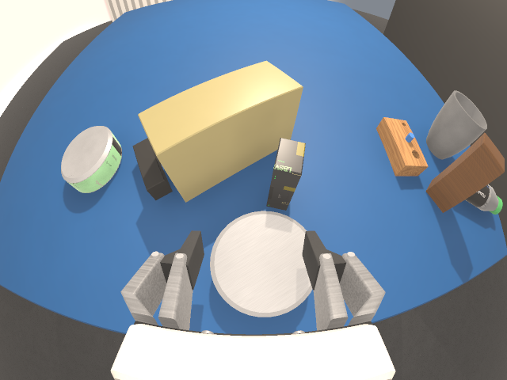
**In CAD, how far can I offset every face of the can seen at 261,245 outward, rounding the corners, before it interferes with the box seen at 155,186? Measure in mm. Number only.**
77

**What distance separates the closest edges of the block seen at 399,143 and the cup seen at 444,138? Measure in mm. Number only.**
49

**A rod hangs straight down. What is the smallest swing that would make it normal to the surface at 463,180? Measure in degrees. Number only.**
90

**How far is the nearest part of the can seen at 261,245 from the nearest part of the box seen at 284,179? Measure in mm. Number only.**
16

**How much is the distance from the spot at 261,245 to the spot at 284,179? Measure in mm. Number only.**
53

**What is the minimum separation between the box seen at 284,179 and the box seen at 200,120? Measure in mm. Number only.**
29

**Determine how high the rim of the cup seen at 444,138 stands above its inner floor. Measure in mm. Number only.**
96

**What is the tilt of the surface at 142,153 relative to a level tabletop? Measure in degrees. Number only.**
0

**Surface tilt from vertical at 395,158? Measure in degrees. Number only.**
0

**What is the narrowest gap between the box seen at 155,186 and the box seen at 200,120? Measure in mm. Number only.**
5

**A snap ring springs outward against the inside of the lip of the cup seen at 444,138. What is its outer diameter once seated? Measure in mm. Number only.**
65

